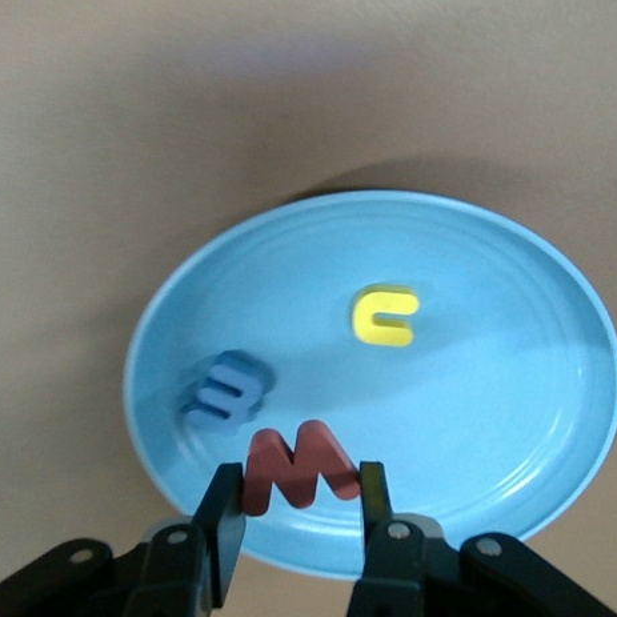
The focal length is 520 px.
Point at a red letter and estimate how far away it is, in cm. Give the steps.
Pixel: (296, 465)
Opposite edges: (245, 476), (348, 456)
Span in pixels = √((348 - 245)² + (476 - 456)²) = 105 px
Actual span ≈ 3.0 cm
Depth = focal length · actual span / span in pixels = 520 · 3.0 / 105 = 14.9 cm
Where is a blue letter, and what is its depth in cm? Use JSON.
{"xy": [227, 387], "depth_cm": 22.3}
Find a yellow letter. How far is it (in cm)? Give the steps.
Pixel: (365, 317)
Opposite edges: (382, 346), (387, 286)
Span in pixels = √((387 - 382)² + (346 - 286)²) = 60 px
Actual span ≈ 2.5 cm
Depth = focal length · actual span / span in pixels = 520 · 2.5 / 60 = 21.7 cm
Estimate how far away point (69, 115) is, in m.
0.179
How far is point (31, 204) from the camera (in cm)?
19.5
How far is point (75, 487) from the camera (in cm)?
26.5
